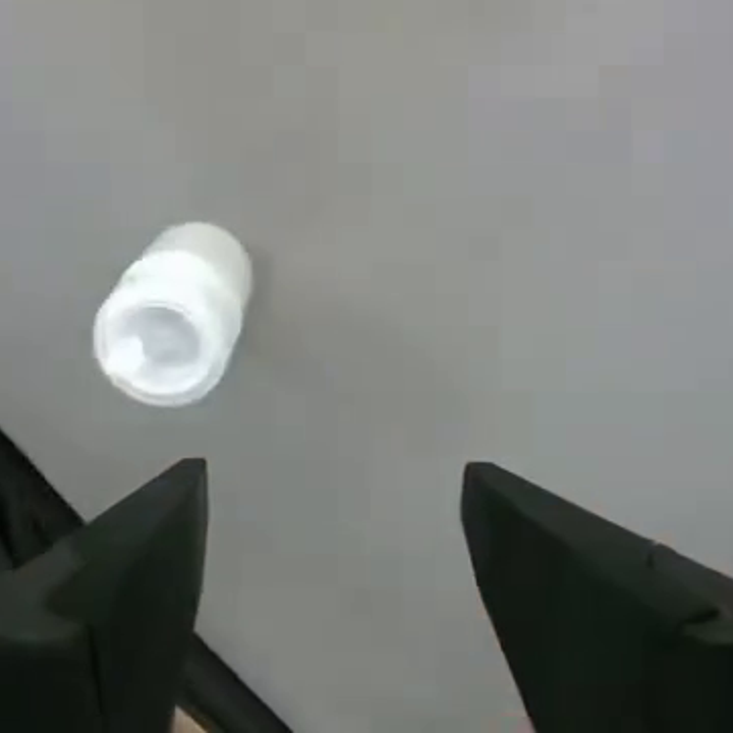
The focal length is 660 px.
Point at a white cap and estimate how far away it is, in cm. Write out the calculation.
Location: (172, 314)
Edges: (119, 284), (236, 343)
Size in pixels = √((236 − 119)² + (343 − 284)²) = 131 px
Physical size ≈ 2.9 cm
Depth = focal length × physical size ÷ size in pixels = 660 × 2.9 ÷ 131 = 14.6 cm
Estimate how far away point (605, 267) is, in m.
0.19
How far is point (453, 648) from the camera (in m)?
0.26
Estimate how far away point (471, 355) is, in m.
0.21
